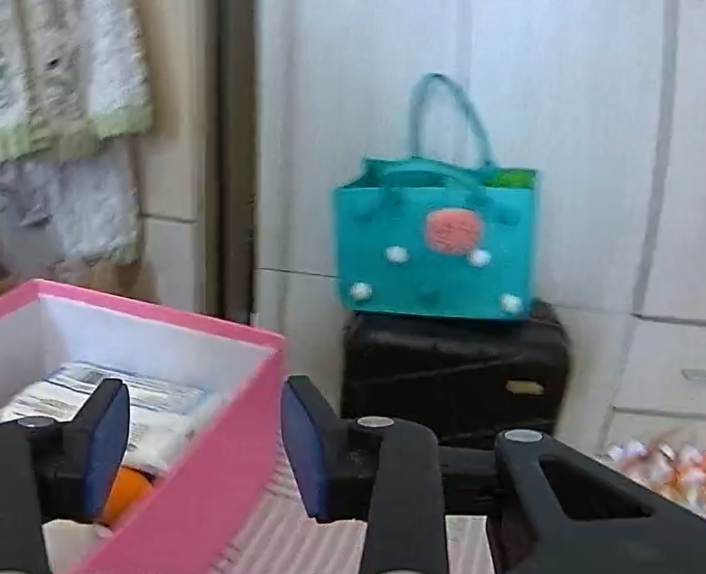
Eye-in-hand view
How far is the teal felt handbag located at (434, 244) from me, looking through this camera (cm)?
92.2 cm
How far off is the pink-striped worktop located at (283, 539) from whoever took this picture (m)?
0.389 m
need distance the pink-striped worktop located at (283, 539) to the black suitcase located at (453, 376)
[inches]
23.2 in
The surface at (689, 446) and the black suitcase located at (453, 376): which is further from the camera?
The surface at (689, 446)
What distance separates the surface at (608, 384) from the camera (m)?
1.148 m
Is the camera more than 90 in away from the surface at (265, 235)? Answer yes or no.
No
